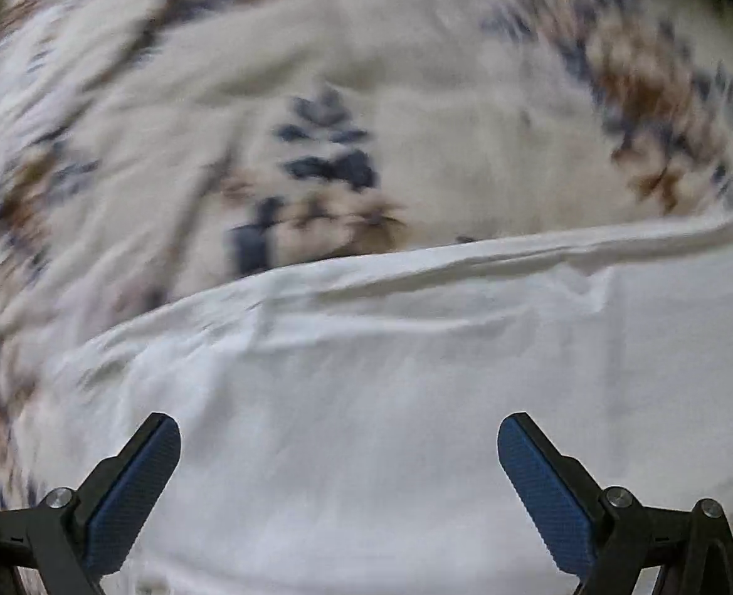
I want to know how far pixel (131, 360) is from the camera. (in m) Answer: 0.235
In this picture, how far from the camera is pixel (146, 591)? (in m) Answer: 0.229
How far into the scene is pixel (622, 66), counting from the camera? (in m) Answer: 0.195
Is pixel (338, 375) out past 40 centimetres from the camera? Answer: no
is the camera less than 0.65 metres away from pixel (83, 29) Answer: yes
